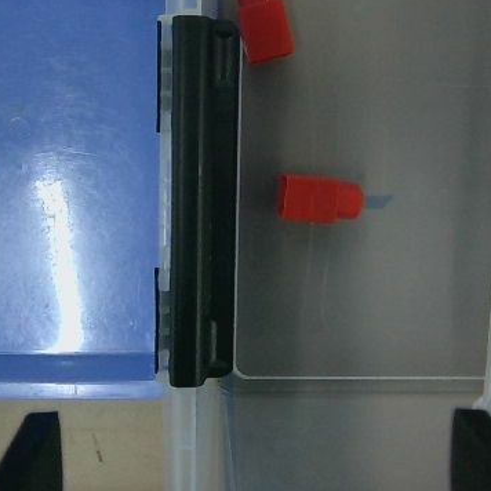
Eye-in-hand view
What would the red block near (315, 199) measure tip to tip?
62 millimetres
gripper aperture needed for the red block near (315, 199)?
31 millimetres
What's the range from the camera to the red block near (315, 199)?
446 millimetres
